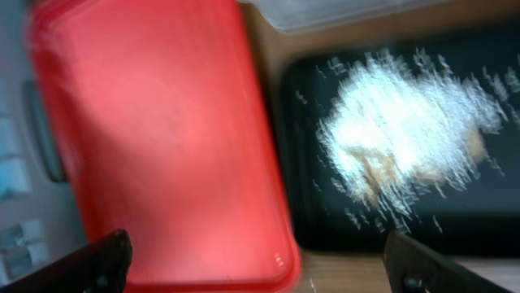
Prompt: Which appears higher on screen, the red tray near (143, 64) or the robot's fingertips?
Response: the red tray near (143, 64)

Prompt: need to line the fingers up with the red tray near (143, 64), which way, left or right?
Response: left

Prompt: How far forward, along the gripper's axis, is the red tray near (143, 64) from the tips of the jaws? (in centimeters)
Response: approximately 26 centimeters

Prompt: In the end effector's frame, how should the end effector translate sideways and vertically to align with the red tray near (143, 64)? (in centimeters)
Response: 14 centimeters to the left, 3 centimeters up

